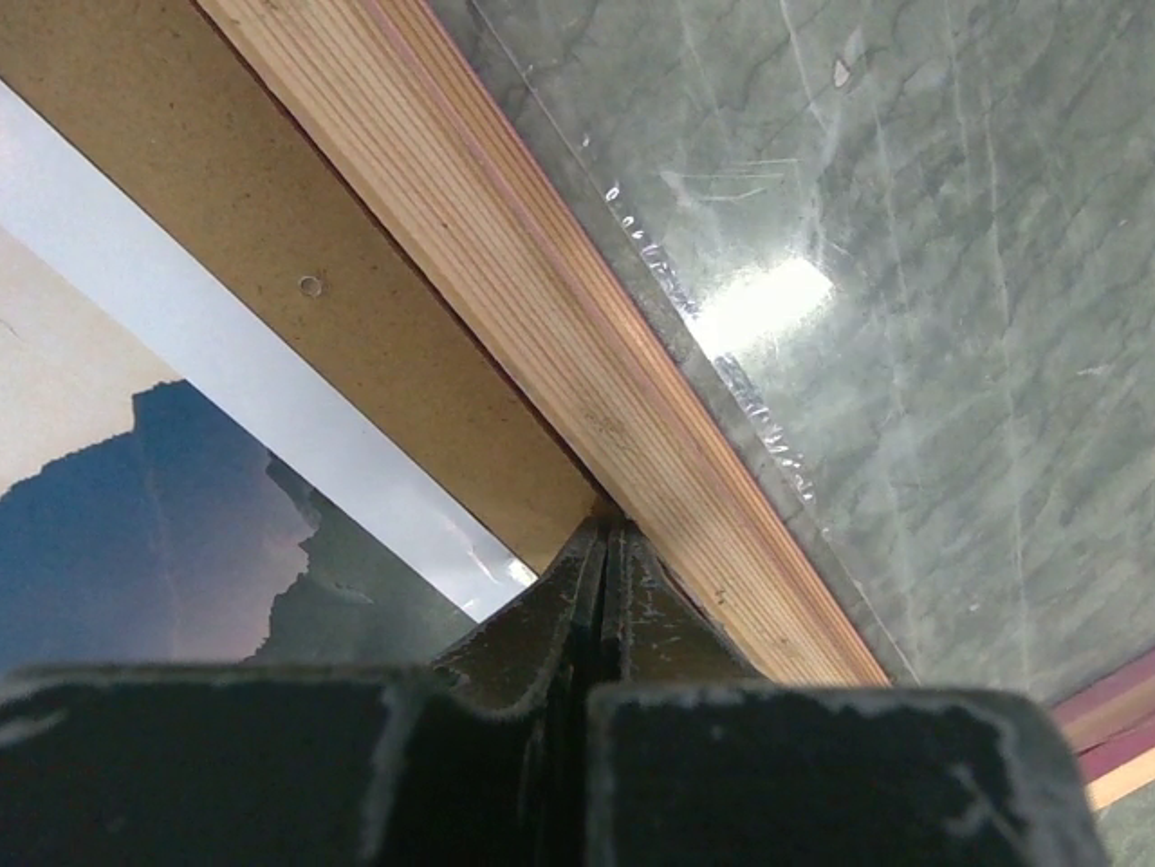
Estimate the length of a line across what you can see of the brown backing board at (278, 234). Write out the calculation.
Actual span ≈ 2.4 cm
Endpoints: (230, 287), (335, 173)
Span in pixels = √((335 - 230)² + (287 - 173)²) = 155 px
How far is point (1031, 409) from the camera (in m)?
0.163
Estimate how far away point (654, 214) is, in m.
0.127
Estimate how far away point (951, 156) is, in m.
0.132
